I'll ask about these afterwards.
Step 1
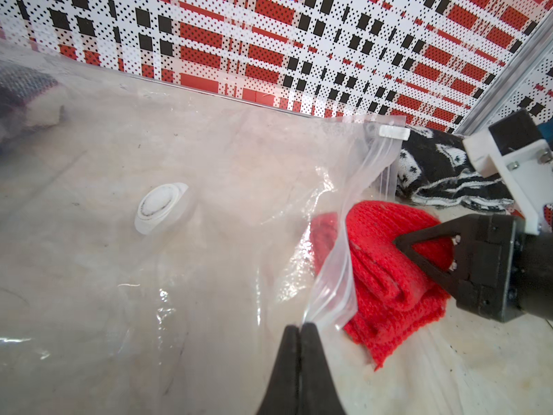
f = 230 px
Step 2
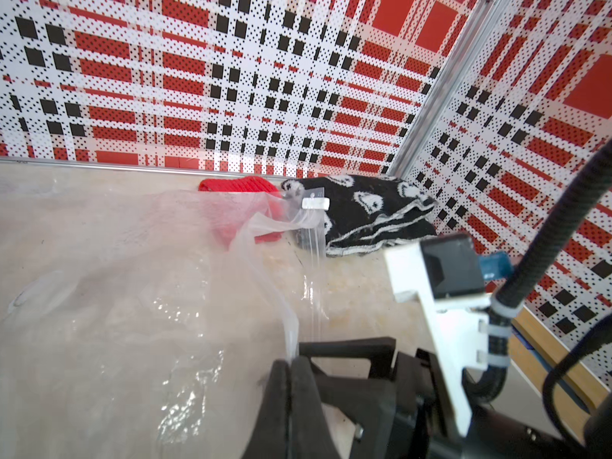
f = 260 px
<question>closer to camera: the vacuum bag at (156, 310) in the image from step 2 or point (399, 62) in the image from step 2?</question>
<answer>the vacuum bag at (156, 310) in the image from step 2</answer>
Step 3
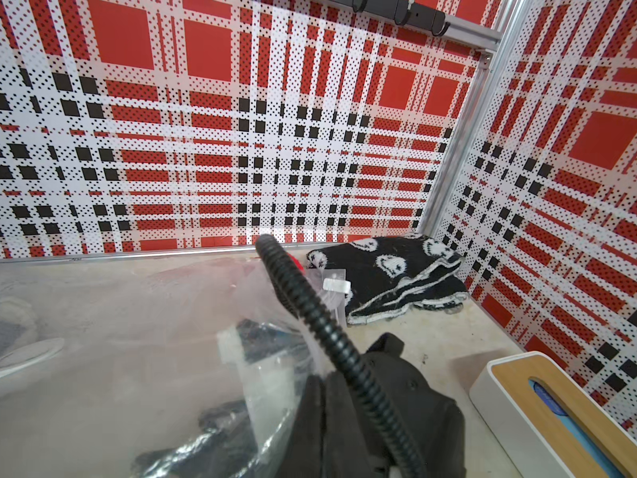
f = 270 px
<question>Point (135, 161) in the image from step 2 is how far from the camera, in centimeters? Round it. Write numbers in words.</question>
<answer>forty-nine centimetres</answer>
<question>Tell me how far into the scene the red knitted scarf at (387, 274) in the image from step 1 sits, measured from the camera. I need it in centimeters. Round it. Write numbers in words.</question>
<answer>eighteen centimetres</answer>
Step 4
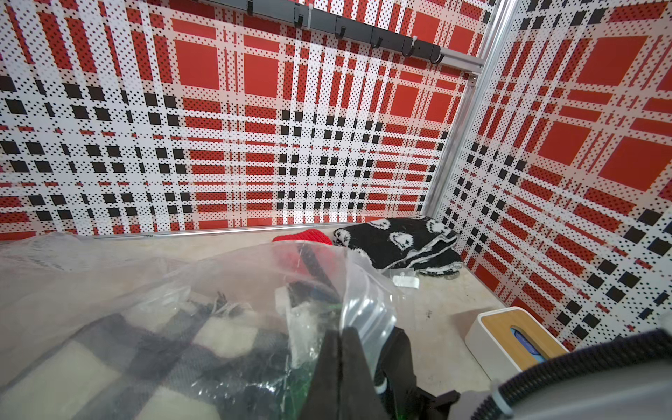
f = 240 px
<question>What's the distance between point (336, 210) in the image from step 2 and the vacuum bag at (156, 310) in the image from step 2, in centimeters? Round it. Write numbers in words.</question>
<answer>thirty centimetres</answer>
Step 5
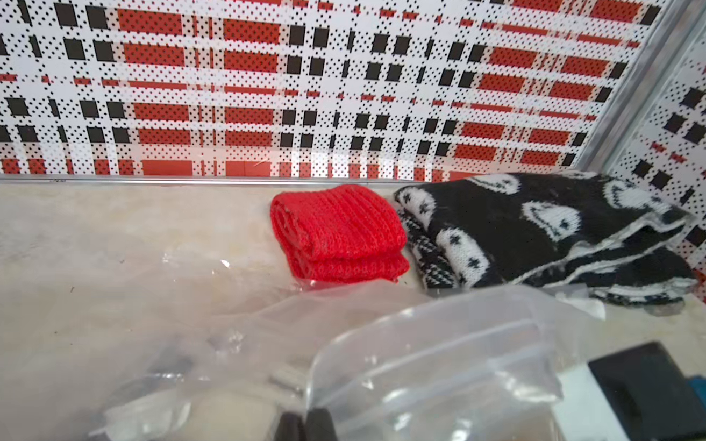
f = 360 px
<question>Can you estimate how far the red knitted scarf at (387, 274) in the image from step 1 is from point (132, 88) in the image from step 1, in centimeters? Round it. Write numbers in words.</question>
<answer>forty-two centimetres</answer>
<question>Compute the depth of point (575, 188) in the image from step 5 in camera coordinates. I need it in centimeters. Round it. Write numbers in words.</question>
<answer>forty-nine centimetres</answer>
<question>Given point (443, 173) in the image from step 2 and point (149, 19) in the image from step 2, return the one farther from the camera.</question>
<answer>point (443, 173) in the image from step 2</answer>
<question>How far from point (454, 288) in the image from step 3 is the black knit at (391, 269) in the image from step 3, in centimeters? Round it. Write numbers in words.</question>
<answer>fourteen centimetres</answer>
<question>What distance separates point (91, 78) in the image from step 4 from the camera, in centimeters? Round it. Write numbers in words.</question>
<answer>forty-one centimetres</answer>
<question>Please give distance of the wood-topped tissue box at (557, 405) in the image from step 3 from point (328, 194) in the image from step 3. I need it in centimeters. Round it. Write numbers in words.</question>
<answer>fifty-two centimetres</answer>
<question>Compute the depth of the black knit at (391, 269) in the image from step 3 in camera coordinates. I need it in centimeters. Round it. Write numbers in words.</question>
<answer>fifty-one centimetres</answer>
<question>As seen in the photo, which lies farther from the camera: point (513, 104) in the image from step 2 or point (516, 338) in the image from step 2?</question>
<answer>point (513, 104) in the image from step 2</answer>
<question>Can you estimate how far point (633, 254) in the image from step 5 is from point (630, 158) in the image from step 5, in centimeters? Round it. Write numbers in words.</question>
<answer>twenty-eight centimetres</answer>
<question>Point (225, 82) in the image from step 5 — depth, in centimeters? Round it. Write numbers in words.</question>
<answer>forty-five centimetres</answer>
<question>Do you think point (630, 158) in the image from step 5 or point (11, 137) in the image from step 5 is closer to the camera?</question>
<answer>point (11, 137) in the image from step 5</answer>
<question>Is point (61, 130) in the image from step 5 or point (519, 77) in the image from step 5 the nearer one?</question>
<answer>point (61, 130) in the image from step 5</answer>
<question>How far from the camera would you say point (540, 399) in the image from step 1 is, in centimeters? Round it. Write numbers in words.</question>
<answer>twenty-one centimetres</answer>
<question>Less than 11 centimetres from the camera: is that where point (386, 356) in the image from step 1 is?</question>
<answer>no</answer>
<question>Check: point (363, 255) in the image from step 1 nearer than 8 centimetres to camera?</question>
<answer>no</answer>
